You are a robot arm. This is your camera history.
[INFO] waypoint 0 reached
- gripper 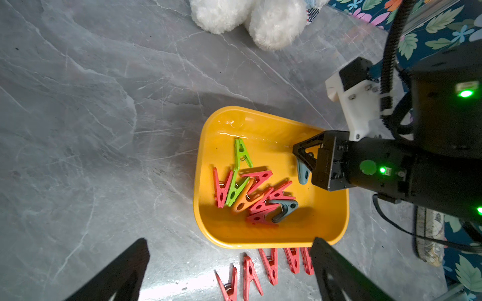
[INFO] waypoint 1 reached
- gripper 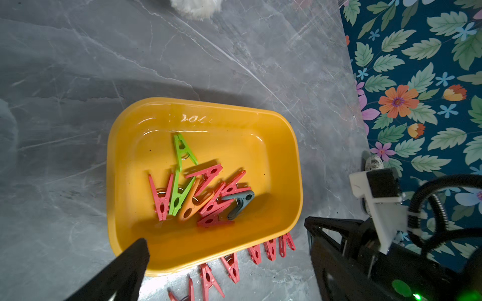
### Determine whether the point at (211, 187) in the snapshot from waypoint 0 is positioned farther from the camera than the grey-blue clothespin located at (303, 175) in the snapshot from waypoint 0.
nope

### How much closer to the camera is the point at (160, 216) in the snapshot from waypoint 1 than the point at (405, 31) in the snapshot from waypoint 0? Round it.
34 cm

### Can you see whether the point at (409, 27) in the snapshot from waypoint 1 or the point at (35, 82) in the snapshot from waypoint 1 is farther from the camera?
the point at (409, 27) in the snapshot from waypoint 1

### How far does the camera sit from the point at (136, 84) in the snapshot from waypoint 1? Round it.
23 cm

